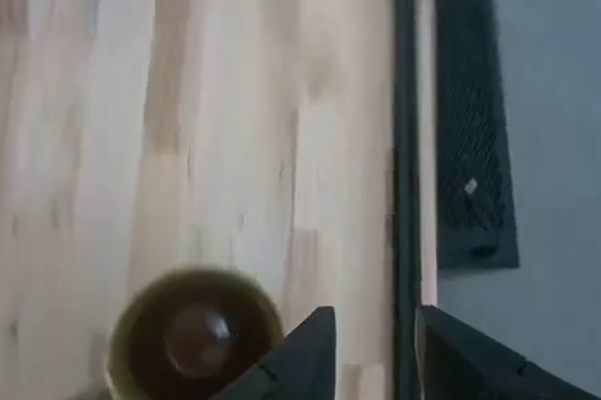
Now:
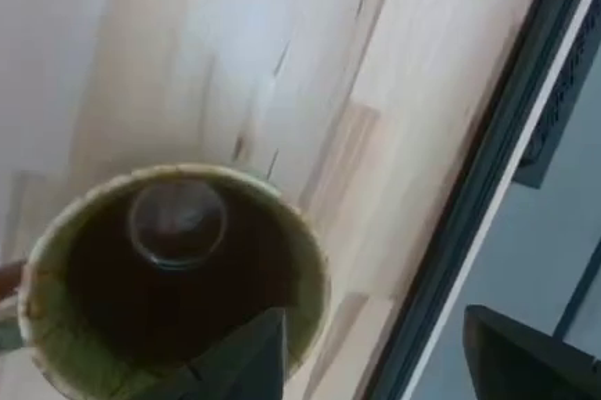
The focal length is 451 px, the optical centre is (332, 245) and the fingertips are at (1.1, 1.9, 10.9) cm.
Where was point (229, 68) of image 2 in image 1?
[211, 233]
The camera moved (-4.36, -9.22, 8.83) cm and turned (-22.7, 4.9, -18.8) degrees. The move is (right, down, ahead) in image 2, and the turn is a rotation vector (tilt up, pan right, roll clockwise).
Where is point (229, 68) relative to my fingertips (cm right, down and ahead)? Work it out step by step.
Match in image 1: (211, 233)
Lens distortion: small
Corrected for the turn = (211, 233) rotated by (22.7, -4.9, 18.8) degrees = (196, -11)
Disparity in y = -11 - 68 = -79 px
Pixels from centre = -11 - 245 = -256 px
Depth = (focal length * move down - pixels from centre * move ahead) / disparity = (451 * (-9.22) - (-256) * 8.83) / (-79) = (-4158.22 - (-2260.48)) / (-79) = -1897.74 / (-79) = 24.0 cm
Right of the camera = (x - centre x) * depth / focal length = (229 - 332) * 24.0 / 451 = -5.5 cm
Down from the camera = (y - centre y) * depth / focal length = (68 - 245) * 24.0 / 451 = -9.4 cm
From the fingertips = (right, down, depth) - fingertips = (-5.5, -9.4, 24.0) - (1.1, 1.9, 10.9) = (-6.6, -11.3, 13.1) cm
Between the fingers? no
